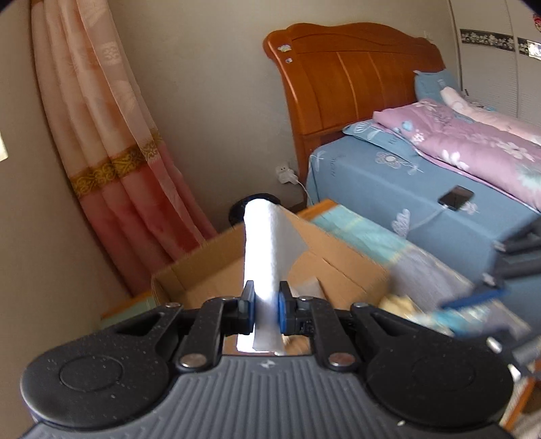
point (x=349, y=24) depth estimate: 41.3 in
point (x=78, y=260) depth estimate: 17.7 in
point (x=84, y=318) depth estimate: 13.9 in
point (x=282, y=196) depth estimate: 55.4 in
